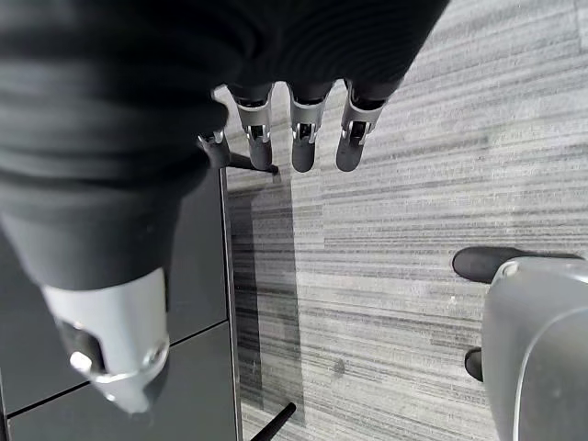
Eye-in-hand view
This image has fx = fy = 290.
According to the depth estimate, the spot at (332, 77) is 84 millimeters from the camera.
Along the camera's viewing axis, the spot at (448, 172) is 529 millimeters out.
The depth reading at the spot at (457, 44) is 510 millimeters.
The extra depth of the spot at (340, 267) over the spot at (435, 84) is 128 millimeters.
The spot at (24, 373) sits 303 millimeters from the camera.
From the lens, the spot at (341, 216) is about 649 millimeters away.
